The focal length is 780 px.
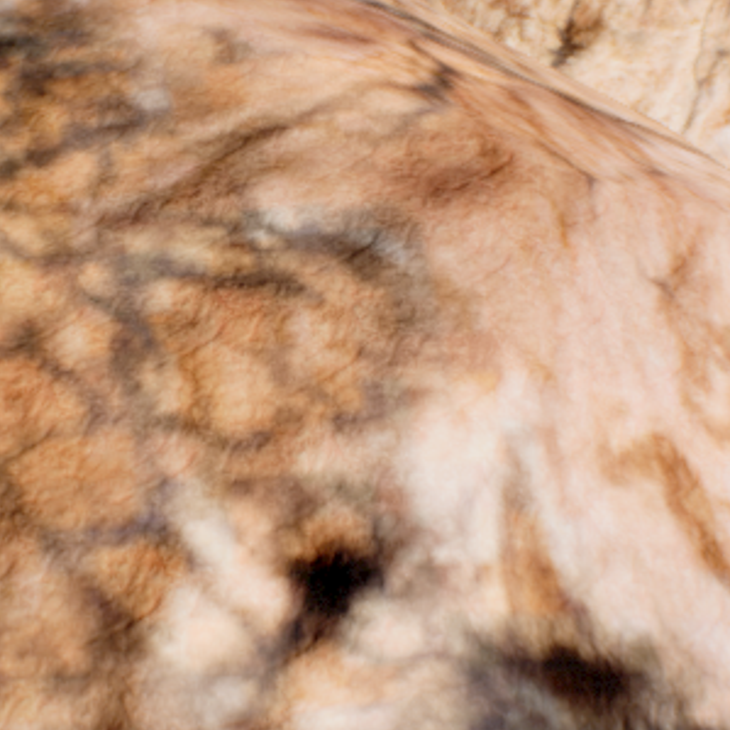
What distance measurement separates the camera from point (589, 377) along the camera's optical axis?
8.51 ft

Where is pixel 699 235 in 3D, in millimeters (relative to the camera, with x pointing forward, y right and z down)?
(3151, 1261, -510)

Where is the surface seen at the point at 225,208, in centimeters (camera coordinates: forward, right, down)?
(252, -47, -52)

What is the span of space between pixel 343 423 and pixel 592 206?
4.05 feet

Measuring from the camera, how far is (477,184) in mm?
2597

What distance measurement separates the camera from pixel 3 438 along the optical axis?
2.15m

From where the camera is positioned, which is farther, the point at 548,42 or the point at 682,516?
the point at 548,42

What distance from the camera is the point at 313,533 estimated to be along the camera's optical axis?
2.12 metres

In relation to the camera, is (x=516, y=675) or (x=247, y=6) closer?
(x=516, y=675)

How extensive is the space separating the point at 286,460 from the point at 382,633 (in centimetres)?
51

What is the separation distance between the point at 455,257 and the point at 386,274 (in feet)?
0.74

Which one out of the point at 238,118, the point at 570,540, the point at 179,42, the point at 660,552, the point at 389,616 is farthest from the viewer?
the point at 179,42

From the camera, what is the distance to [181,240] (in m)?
2.46

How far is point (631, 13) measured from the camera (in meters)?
5.88

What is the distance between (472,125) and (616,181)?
0.58m

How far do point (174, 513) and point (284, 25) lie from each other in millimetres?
2105

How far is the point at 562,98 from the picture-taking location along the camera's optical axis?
4.22 m

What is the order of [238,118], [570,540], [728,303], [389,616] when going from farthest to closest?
1. [728,303]
2. [238,118]
3. [570,540]
4. [389,616]

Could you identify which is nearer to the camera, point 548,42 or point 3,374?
point 3,374

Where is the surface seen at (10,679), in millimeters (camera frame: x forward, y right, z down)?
(2003, -936, 821)

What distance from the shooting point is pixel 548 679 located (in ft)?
7.10

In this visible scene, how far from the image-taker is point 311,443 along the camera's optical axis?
221cm

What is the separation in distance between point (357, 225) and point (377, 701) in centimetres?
138
